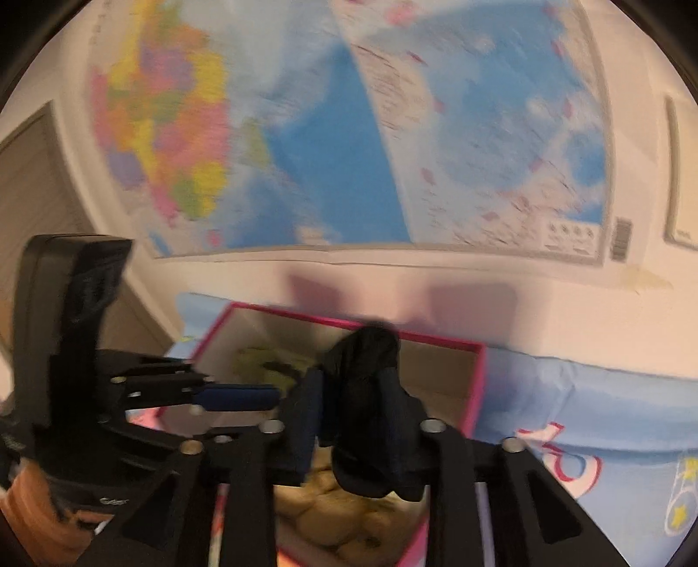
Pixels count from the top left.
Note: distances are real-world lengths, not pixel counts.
Operator: How far would I have to move to get from pixel x=484, y=431 to pixel x=368, y=463 in a straight line? No need to be exact. Reply in plain English.
Robot: The straight-line distance between pixel x=484, y=431 and pixel x=368, y=463 is 15 centimeters.
Operator: At what distance from the camera does pixel x=297, y=506 appear? No need to be exact. Reply in plain English.
Robot: From where the picture was taken, pixel x=297, y=506 is about 16 centimeters away.
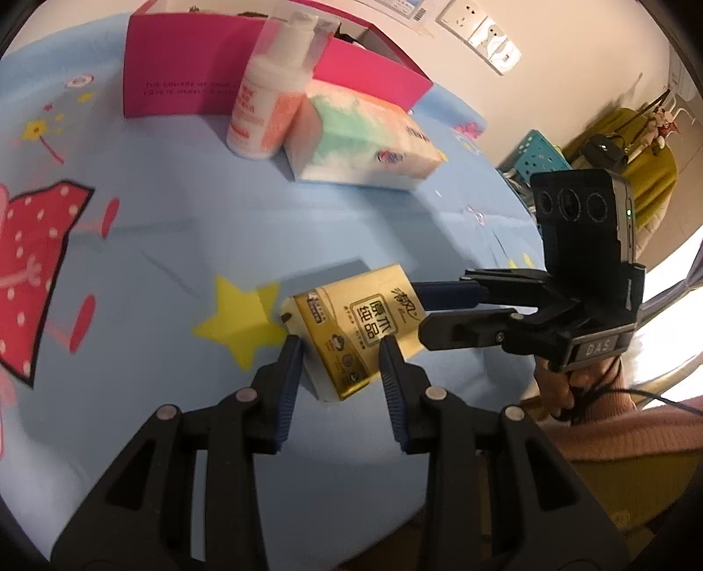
Operator: How far would I have to move to get from pixel x=327, y=309 to pixel x=241, y=375 in a straight line? No need to be exact. Reply in plain English.
Robot: The straight-line distance between pixel x=327, y=309 and pixel x=241, y=375 is 5 centimeters.
Operator: At what distance from the camera does pixel x=531, y=348 appear? No need to be exact. Reply in plain English.
Robot: From where the picture was taken, pixel x=531, y=348 is about 9 centimeters away.
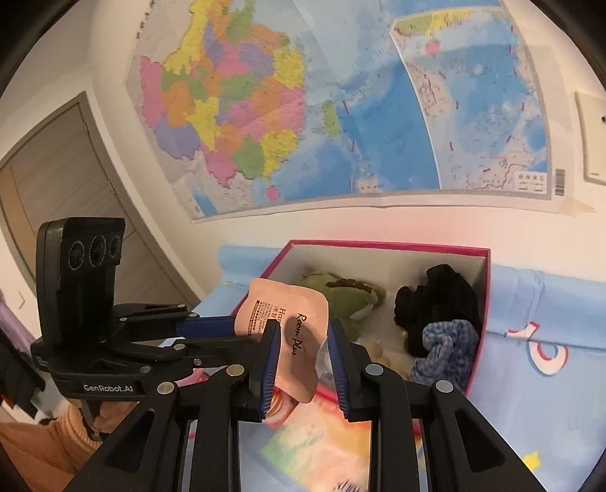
Operator: How far would I have to move to get from pixel x=270, y=445 to pixel x=420, y=245 in a straight line? No need to be exact. Reply in plain English.
Robot: The straight-line distance between pixel x=270, y=445 and pixel x=420, y=245 is 25 centimeters.
Operator: At what distance from the camera does pixel x=312, y=309 appear? No need to be exact. Reply in plain English.
Robot: From where the picture was taken, pixel x=312, y=309 is about 14 centimeters away.
